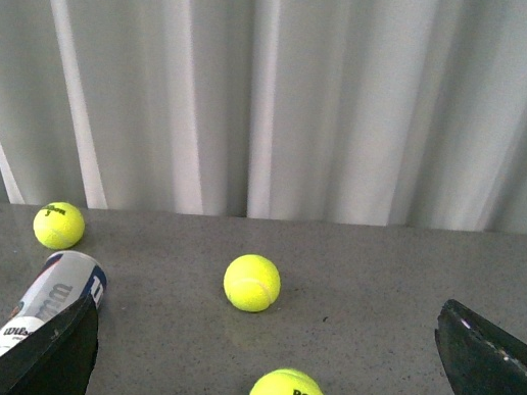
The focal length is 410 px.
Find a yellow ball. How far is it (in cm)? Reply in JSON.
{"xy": [59, 225], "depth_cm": 57.3}
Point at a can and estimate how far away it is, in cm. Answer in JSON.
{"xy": [70, 276], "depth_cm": 44.2}
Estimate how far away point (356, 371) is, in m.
0.419
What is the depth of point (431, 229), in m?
0.666
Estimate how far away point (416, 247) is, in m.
0.621
